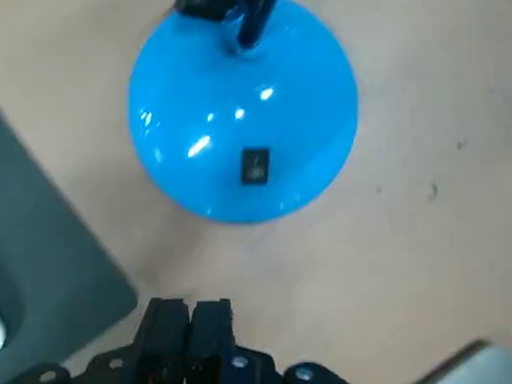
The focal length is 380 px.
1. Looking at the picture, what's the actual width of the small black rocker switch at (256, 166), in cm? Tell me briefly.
The small black rocker switch at (256, 166) is approximately 1.4 centimetres in width.
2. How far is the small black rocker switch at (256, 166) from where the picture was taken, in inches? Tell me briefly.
The distance between the lens and the small black rocker switch at (256, 166) is 7.7 inches.
